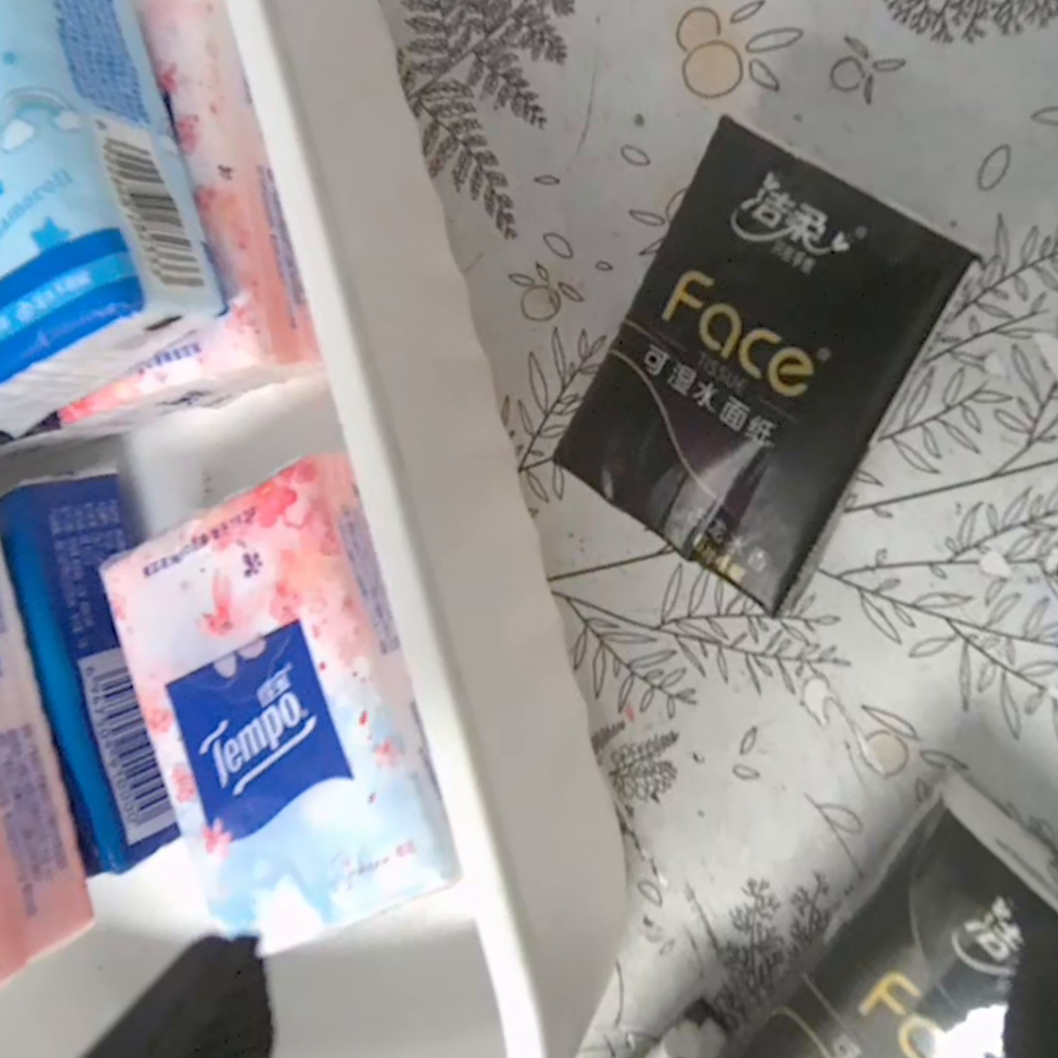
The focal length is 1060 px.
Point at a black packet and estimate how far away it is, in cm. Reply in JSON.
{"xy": [793, 294], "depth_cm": 16.6}
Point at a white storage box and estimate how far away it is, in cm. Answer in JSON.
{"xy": [435, 1011], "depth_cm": 21.4}
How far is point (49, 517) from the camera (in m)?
0.211
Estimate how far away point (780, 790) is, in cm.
19.3
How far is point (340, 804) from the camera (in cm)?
18.1
